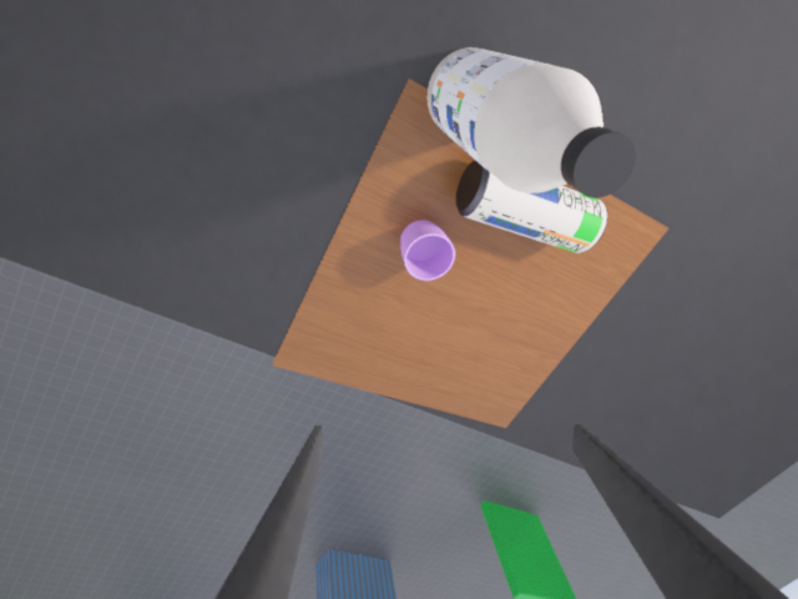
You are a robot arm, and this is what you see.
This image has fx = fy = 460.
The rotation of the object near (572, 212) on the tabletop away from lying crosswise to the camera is 21°.
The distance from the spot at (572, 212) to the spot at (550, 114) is 19.2 centimetres.
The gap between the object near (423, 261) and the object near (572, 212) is 2.2 centimetres.
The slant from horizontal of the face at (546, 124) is 63°.
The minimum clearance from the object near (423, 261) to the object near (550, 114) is 7.7 centimetres.
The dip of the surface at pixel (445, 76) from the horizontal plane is 90°.
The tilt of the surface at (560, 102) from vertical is 27°.
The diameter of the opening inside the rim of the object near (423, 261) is 4.4 centimetres.
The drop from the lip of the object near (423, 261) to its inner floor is 3.3 centimetres.
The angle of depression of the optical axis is 56°.
